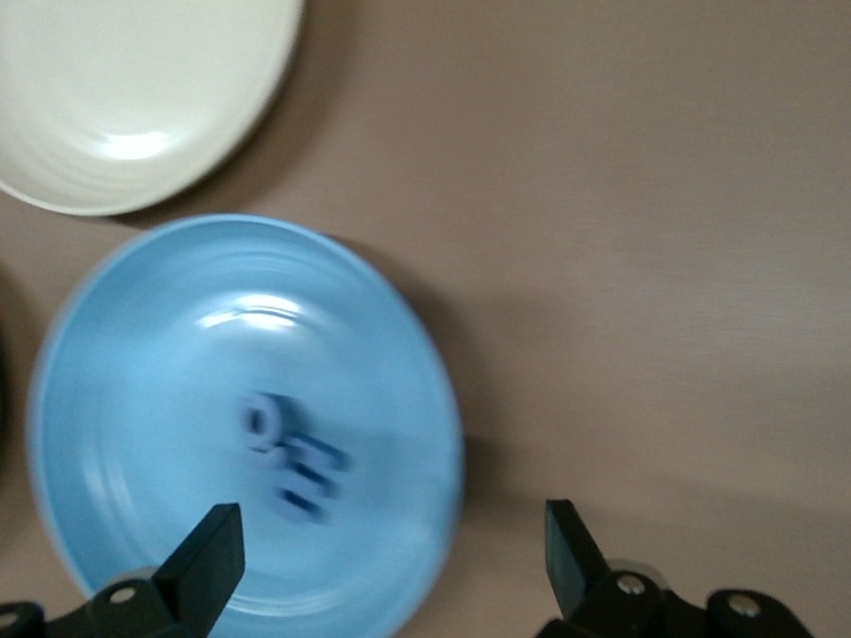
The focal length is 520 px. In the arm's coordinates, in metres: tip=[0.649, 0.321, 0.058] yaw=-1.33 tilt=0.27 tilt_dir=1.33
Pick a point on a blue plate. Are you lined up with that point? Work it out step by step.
Blue plate: pixel (234, 359)
Going straight down, the gripper lands at: (433, 462)
Offset right in the image ≈ -0.098 m
Offset up in the image ≈ 0.043 m
Image right, in the arm's axes = (cos(yaw), sin(yaw)) = (cos(-1.33), sin(-1.33)) = (0.238, -0.971)
Image up, in the arm's axes = (-sin(yaw), cos(yaw)) = (0.971, 0.238)
Move = offset right * image right + offset up * image up = -0.098 * (0.238, -0.971) + 0.043 * (0.971, 0.238) = (0.018, 0.105) m
Goal = tip + move = (0.649, 0.321) + (0.018, 0.105) = (0.667, 0.426) m
Length of the move = sqrt(0.018^2 + 0.105^2) = 0.107 m
Lined up (within 0.02 m)? 0.107 >= 0.02, so no
